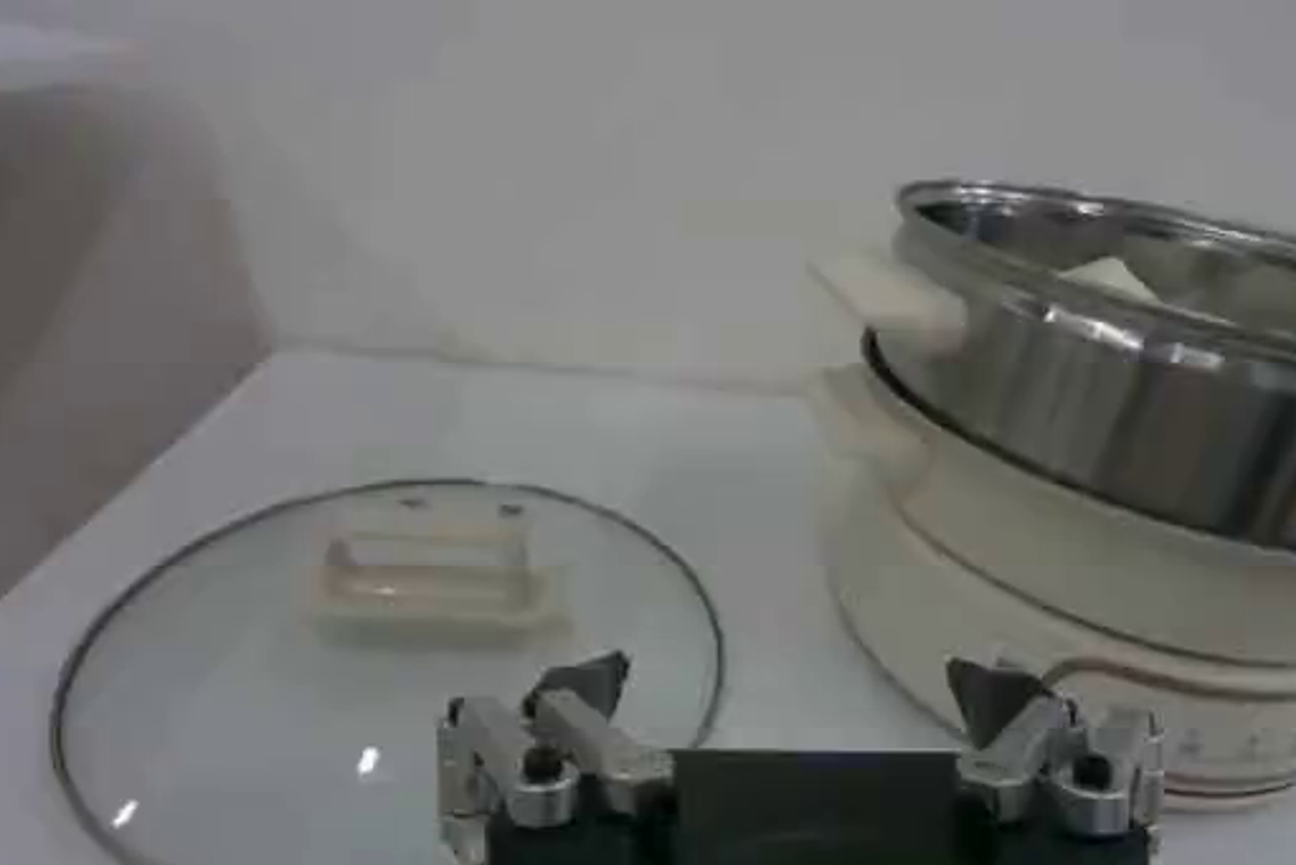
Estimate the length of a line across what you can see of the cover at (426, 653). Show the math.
Physical span: about 28.9 cm
Edge pixels: (115, 858), (630, 520)
Span in pixels = sqrt((630 - 115)^2 + (858 - 520)^2) = 616 px
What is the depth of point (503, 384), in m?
0.667
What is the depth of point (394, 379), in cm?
65.2
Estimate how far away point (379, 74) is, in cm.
58.3
